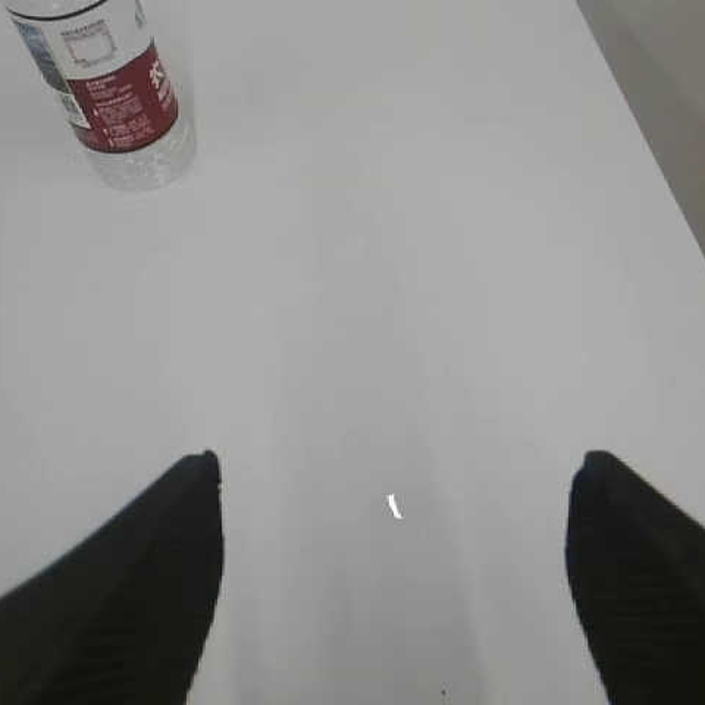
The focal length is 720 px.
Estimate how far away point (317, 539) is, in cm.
33.2
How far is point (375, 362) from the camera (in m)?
0.380
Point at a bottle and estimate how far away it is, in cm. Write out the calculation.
Pixel: (91, 47)
Endpoints: (61, 104), (158, 55)
Apparent span = sqrt((158 - 61)^2 + (104 - 55)^2) = 109 px
Physical span ≈ 5.8 cm
Depth = focal length * physical span / apparent span = 720 * 5.8 / 109 = 38.3 cm
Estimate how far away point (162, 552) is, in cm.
8.9
